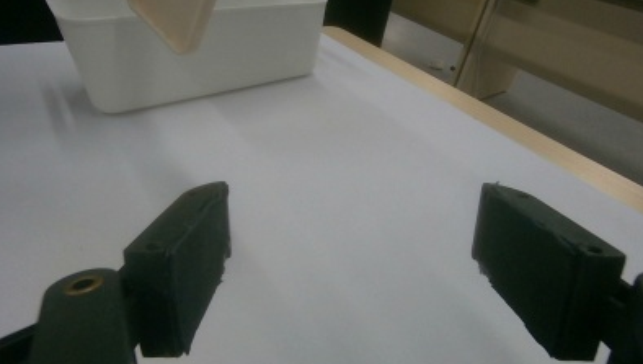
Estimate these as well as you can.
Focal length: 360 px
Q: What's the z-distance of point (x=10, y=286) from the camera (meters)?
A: Roughly 0.207 meters from the viewpoint.
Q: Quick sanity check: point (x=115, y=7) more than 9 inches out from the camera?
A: Yes
